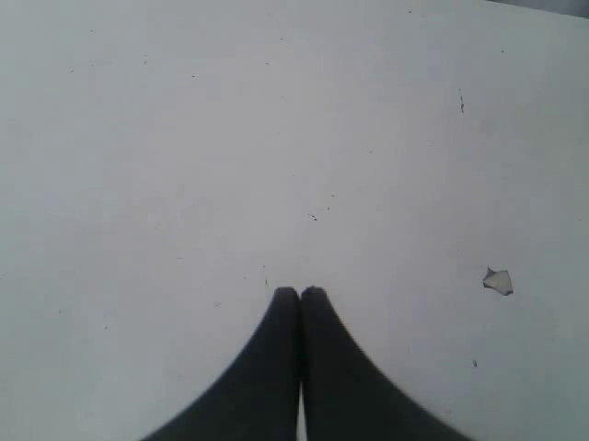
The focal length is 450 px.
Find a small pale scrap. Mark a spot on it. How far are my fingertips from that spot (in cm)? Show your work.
Where the fingertips would meet: pixel (299, 320), depth ≈ 12.0 cm
Small pale scrap: pixel (498, 280), depth ≈ 31.9 cm
Ahead = object depth − fingertip depth = 31.9 − 12.0 = 19.9 cm
Right of the fingertips ≈ 14.2 cm
Down from the fingertips ≈ 2.5 cm
Straight-line distance = √(ahead² + right² + down²) = √(19.9² + 14.2² + 2.5²) = 24.6 cm
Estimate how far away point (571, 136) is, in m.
0.433
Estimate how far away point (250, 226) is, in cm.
32.9
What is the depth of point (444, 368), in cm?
27.3
